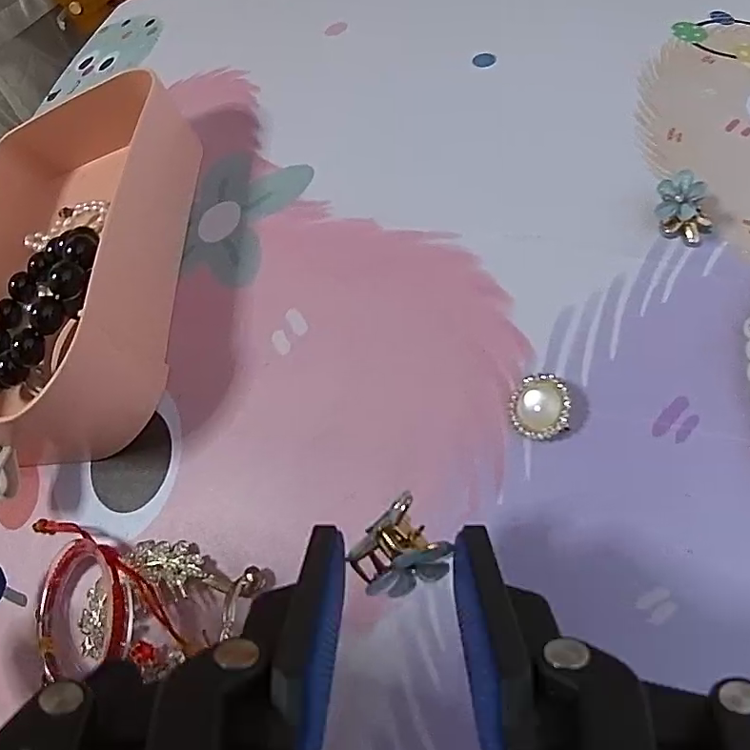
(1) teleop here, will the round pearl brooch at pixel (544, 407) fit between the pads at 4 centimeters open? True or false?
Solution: true
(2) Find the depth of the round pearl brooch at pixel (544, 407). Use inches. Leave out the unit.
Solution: 6.6
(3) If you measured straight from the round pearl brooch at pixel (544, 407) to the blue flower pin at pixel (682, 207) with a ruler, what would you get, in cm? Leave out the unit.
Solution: 8.3
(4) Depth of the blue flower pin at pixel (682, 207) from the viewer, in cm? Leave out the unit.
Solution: 17.0
